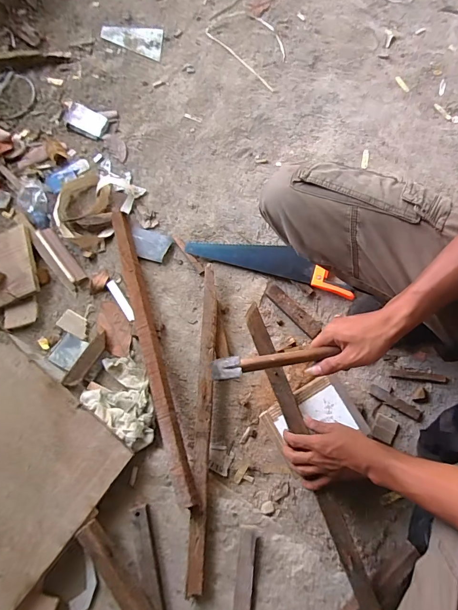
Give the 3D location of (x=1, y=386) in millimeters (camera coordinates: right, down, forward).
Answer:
(-426, 151, 735)

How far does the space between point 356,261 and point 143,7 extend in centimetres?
110.7

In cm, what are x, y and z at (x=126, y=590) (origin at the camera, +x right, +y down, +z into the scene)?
(-15.4, 44.8, 59.4)

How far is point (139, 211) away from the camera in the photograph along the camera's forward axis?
2.857 ft

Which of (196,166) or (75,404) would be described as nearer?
(75,404)

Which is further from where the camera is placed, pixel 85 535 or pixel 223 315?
pixel 223 315

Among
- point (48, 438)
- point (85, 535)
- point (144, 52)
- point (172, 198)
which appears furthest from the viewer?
point (144, 52)

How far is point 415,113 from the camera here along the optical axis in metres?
0.825

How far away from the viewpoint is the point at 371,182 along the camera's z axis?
45.2 centimetres

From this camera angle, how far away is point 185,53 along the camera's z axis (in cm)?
97.5

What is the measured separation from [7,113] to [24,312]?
58.3 cm

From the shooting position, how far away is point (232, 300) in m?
0.784

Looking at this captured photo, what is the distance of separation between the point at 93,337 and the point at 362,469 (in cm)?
60.2

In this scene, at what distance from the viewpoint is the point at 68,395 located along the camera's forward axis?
2.340 feet

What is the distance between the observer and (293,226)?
19.54 inches

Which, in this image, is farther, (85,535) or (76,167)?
(76,167)

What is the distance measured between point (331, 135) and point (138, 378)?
0.761m

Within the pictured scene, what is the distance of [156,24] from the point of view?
3.345ft

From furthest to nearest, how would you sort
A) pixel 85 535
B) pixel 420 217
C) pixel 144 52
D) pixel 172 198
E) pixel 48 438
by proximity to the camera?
pixel 144 52
pixel 172 198
pixel 48 438
pixel 85 535
pixel 420 217

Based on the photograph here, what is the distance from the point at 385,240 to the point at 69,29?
1.159m

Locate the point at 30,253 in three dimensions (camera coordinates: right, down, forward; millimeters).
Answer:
(-443, -125, 850)

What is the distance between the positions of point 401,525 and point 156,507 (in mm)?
451

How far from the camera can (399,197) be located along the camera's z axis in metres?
0.430
